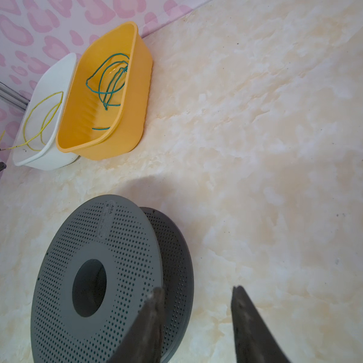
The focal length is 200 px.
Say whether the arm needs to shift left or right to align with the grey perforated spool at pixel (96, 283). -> Left, judging by the image.
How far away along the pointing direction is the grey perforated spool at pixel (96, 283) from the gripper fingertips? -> Still 12.2 centimetres.
